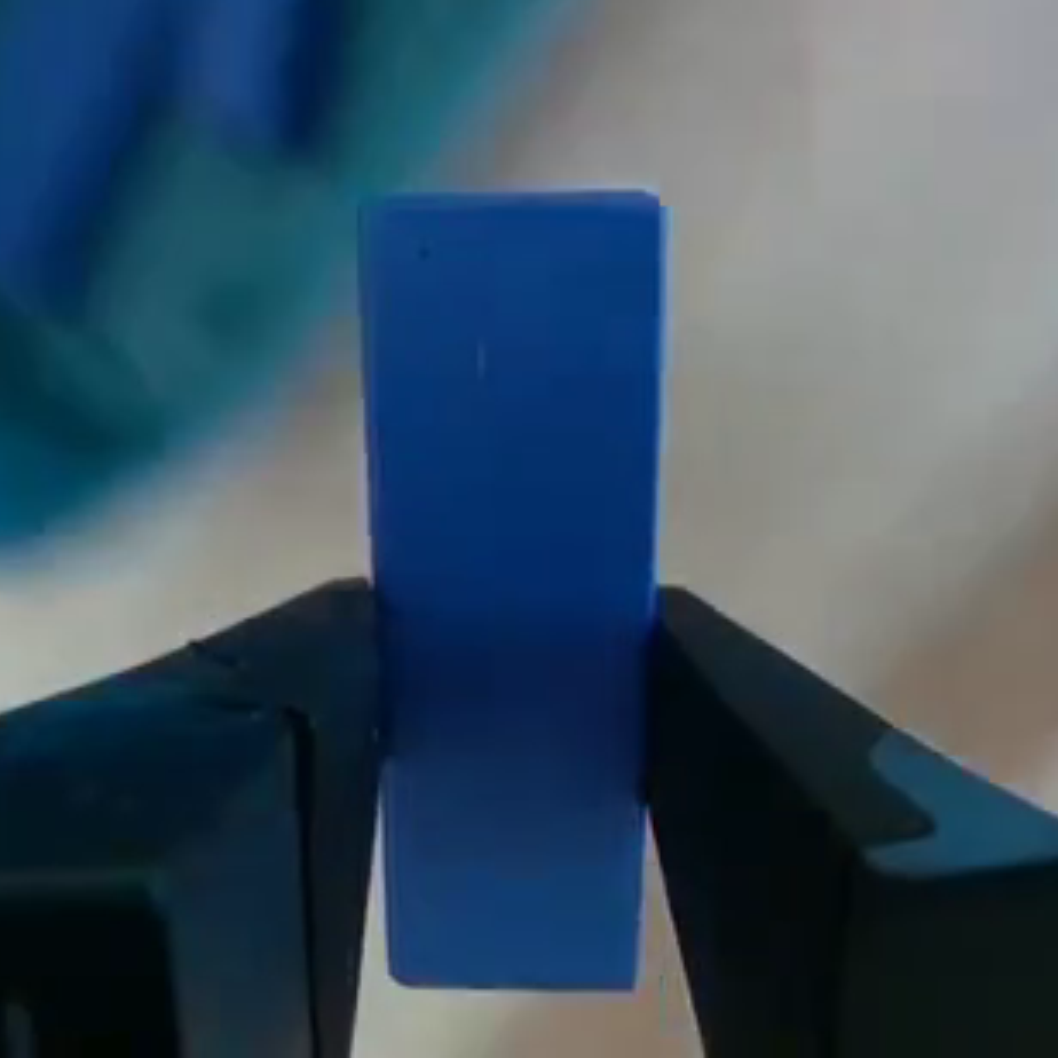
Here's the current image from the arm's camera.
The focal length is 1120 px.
### would the dark blue bar be more than 2 inches across
Nope.

